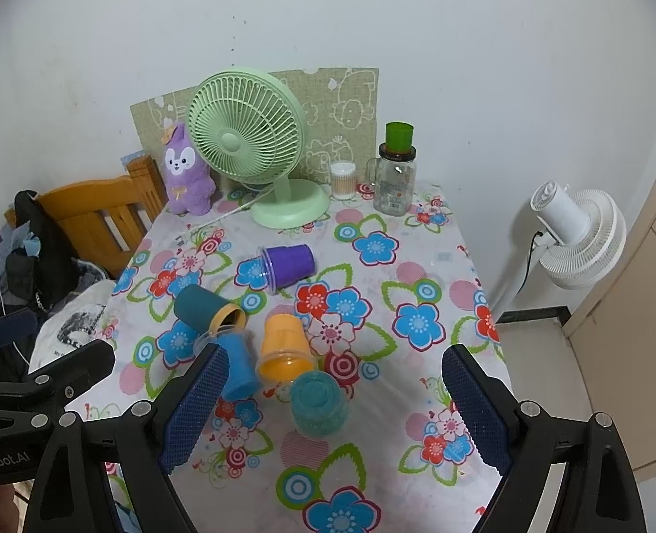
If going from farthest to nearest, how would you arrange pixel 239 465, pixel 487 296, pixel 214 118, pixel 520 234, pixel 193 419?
1. pixel 487 296
2. pixel 520 234
3. pixel 214 118
4. pixel 239 465
5. pixel 193 419

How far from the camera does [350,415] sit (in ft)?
1.075

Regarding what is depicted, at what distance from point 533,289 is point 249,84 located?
1.252m

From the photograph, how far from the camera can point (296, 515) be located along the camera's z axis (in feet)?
0.787

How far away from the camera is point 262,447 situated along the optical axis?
11.88 inches

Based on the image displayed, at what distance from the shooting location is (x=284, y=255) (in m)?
0.441

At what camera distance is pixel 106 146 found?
0.594 metres

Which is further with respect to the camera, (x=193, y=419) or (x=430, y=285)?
(x=430, y=285)

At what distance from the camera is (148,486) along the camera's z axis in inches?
1.73

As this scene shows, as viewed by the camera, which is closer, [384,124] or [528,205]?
[384,124]

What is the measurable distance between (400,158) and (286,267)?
11.29 inches

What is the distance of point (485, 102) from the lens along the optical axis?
51.7 cm

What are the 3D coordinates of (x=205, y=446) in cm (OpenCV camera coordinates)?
(-15.9, 23.1, 29.9)

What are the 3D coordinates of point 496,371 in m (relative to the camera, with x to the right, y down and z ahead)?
(0.238, 0.149, 0.345)

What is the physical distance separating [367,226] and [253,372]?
1.180 ft

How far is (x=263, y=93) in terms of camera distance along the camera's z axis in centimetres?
35.5

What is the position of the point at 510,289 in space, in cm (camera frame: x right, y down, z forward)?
(54.5, 6.7, 74.7)

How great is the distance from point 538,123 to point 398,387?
700 mm

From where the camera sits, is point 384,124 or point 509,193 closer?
point 384,124

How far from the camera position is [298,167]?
0.675m

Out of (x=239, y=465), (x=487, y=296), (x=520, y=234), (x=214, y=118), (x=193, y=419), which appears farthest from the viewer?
(x=487, y=296)

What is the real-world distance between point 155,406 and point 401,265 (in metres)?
0.465

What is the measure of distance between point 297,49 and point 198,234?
0.449 meters
